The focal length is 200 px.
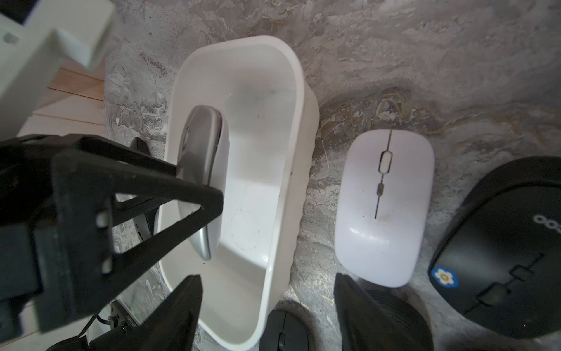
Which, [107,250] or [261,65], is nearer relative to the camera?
[107,250]

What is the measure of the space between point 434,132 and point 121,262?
207 millimetres

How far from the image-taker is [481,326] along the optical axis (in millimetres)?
130

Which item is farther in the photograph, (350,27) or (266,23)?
(266,23)

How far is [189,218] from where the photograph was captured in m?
0.116

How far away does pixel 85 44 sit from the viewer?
0.278 ft

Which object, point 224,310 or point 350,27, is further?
point 224,310

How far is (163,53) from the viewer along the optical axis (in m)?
0.353

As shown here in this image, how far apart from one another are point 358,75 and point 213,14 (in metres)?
0.229

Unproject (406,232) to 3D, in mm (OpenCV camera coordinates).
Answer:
(93, 37, 133)

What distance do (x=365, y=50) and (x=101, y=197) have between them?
205mm

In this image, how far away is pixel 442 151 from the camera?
0.140 meters

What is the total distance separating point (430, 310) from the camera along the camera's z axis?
0.475 feet

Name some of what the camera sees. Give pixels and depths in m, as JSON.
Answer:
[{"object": "white mouse", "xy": [383, 206], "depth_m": 0.138}, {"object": "flower sticker", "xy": [445, 277], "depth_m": 0.126}]

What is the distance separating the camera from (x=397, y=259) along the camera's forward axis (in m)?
0.138

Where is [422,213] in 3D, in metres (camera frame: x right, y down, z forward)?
(0.101, 0.025, 0.129)

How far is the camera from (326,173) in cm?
18.7

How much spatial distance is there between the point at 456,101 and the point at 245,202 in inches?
8.16
